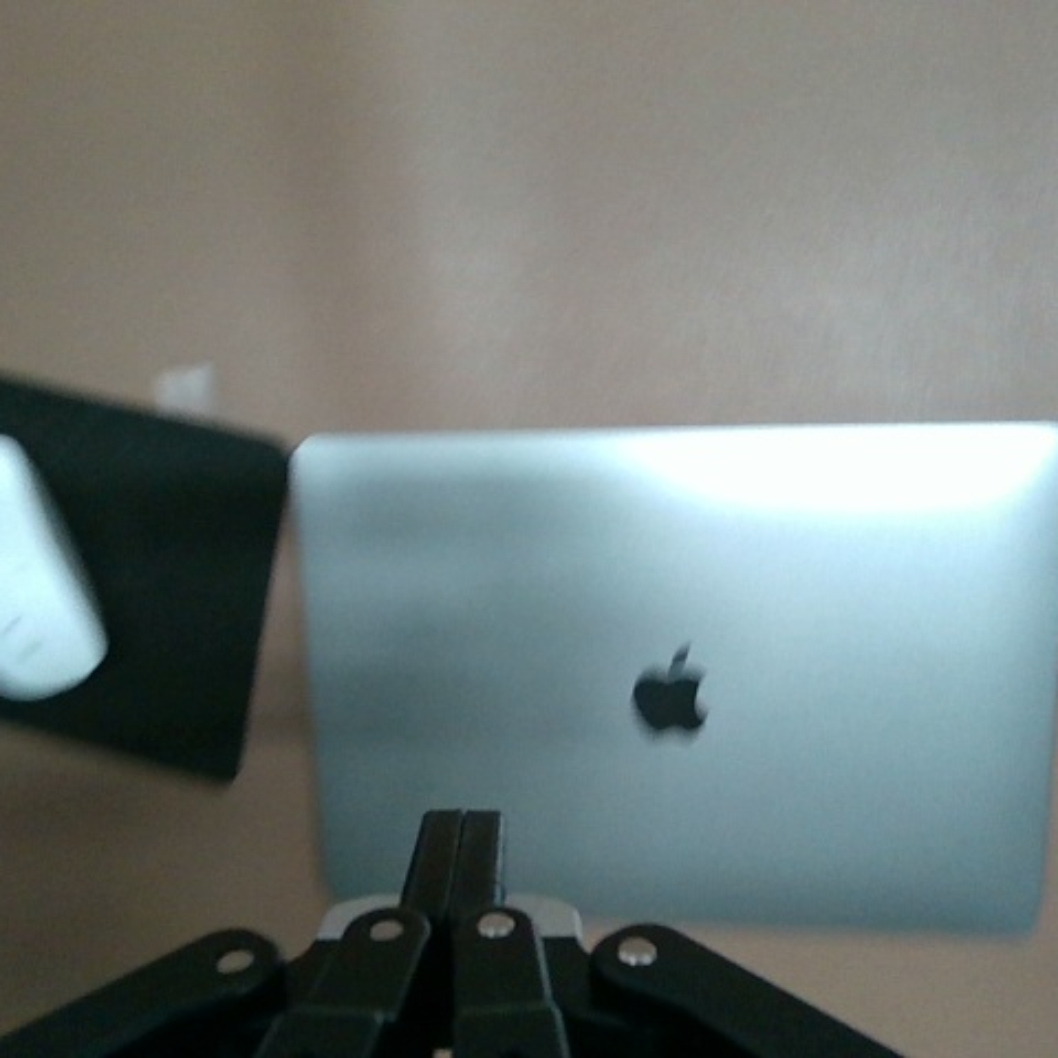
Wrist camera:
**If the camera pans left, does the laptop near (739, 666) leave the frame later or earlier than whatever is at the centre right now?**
earlier

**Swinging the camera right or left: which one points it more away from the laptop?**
left

